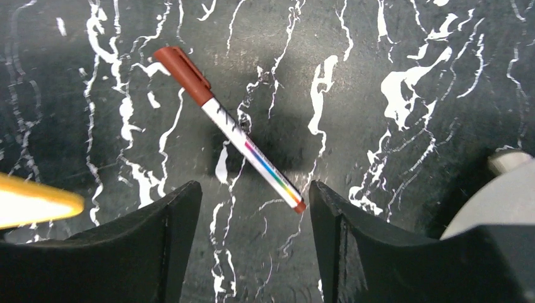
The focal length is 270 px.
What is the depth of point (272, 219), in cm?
20.6
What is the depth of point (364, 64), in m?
0.176
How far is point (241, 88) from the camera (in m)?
0.179
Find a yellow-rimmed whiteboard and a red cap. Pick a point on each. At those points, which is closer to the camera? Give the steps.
Yellow-rimmed whiteboard: at (34, 202), depth ≈ 14.0 cm
Red cap: at (170, 55), depth ≈ 16.5 cm
Comparison: 14.0 < 16.5
Closer to the camera: yellow-rimmed whiteboard
